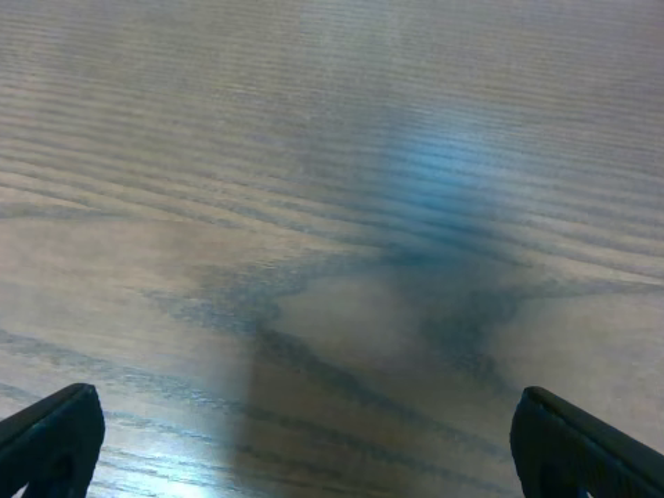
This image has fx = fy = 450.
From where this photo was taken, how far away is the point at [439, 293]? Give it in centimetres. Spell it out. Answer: twenty centimetres
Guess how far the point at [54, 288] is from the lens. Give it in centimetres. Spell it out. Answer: nineteen centimetres
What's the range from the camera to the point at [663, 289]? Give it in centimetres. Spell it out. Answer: twenty centimetres
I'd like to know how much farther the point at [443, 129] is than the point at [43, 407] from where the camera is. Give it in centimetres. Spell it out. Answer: fifteen centimetres
